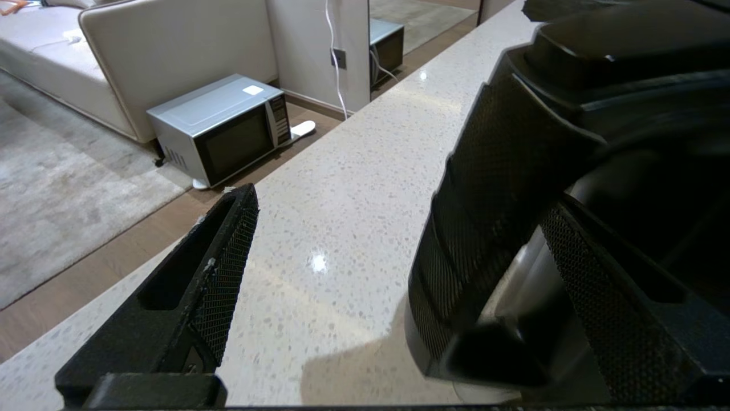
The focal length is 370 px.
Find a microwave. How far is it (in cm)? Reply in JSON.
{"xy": [221, 126], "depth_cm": 141.0}
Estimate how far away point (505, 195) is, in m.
0.08
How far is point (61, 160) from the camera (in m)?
1.67
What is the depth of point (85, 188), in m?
1.53
